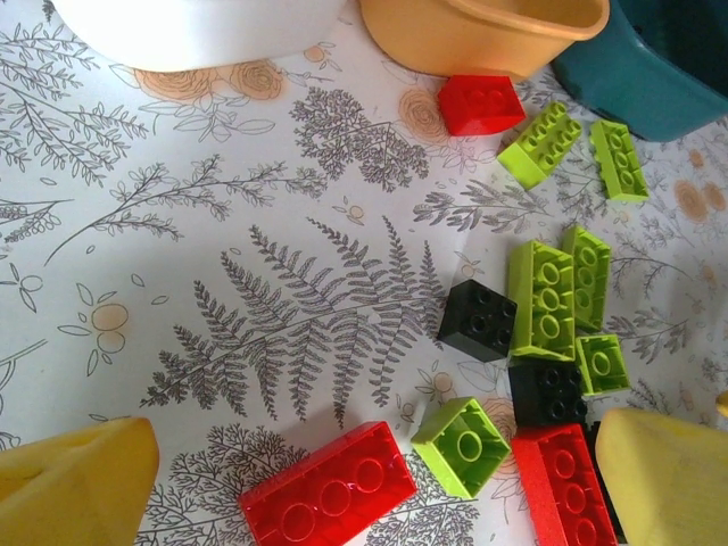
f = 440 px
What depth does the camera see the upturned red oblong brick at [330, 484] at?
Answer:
Around 17.1 cm.
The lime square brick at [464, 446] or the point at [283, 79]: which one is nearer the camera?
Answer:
The lime square brick at [464, 446] is in front.
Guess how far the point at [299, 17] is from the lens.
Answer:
Close to 21.5 cm.
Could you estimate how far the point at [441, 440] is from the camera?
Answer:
About 20.3 cm.
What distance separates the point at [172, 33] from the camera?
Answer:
About 18.5 cm.
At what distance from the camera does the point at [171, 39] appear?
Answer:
Roughly 18.8 cm.
